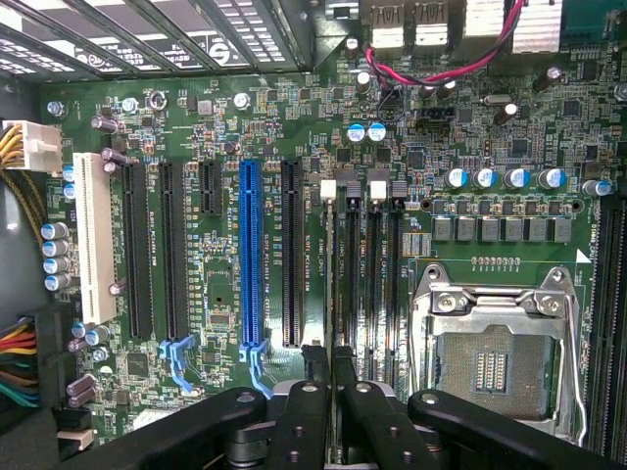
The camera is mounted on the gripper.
| distance from the white latch located at x=328, y=188 to the ram located at x=330, y=294 (centimetres) | 5 |
| distance from the empty processor socket located at x=490, y=367 to point x=203, y=53 (centimetres) | 20 |
| distance from point x=317, y=34 to point x=20, y=138 (centimetres) | 15 |
| distance from point x=293, y=14 to point x=394, y=263 (centimetres) | 12 |
| distance from point x=558, y=233 to point x=141, y=169 (centimetres) | 20 |
| the ram located at x=330, y=294 z-depth (centimetres) | 18 |
